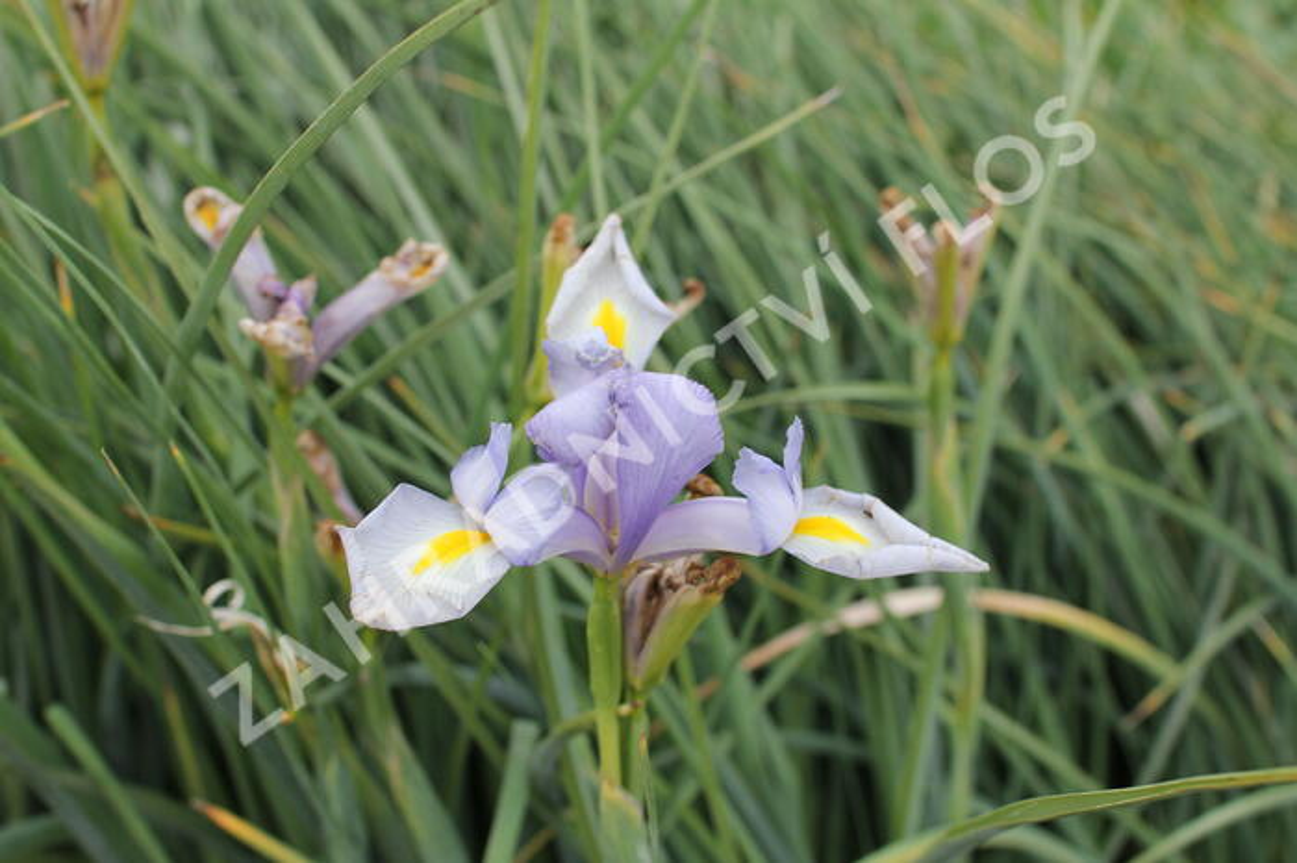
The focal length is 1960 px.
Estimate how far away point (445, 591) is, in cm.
26.9
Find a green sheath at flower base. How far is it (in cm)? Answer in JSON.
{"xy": [669, 612], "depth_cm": 29.8}
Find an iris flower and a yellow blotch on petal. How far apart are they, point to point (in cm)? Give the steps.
Iris flower: at (614, 478), depth ~ 28.5 cm
Yellow blotch on petal: at (449, 549), depth ~ 28.0 cm
Difference in the image plane ~ 2.5 cm
Depth difference = 28.5 - 28.0 = 0.5 cm
Distance = sqrt(difference in the image plane**2 + depth difference**2) = sqrt(2.5**2 + 0.5**2) = 2.5 cm
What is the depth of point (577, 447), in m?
0.281
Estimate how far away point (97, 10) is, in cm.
35.2
